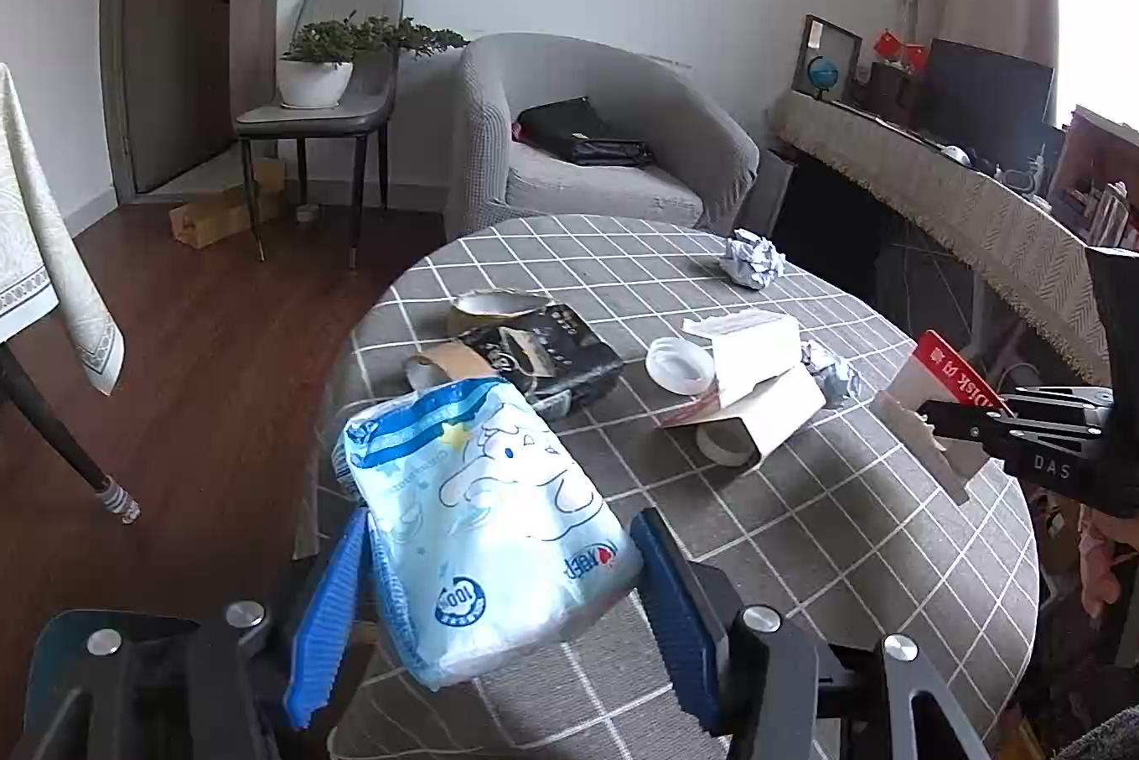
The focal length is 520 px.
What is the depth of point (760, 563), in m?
0.187
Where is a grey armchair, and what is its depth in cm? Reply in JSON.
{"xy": [600, 191], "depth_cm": 106.7}
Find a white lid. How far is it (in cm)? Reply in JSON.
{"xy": [679, 365], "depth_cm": 28.5}
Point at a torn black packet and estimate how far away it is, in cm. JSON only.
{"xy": [547, 356], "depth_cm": 24.1}
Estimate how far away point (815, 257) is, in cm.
145.7
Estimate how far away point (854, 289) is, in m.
1.502
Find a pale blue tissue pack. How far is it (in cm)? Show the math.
Pixel: (489, 499)
Opposite edges: (371, 566), (583, 471)
Size in pixels = sqrt((583 - 371)^2 + (566 - 471)^2) = 232 px
Physical size: about 5.3 cm
Distance from the camera = focal length * physical size / size in pixels = 520 * 5.3 / 232 = 11.9 cm
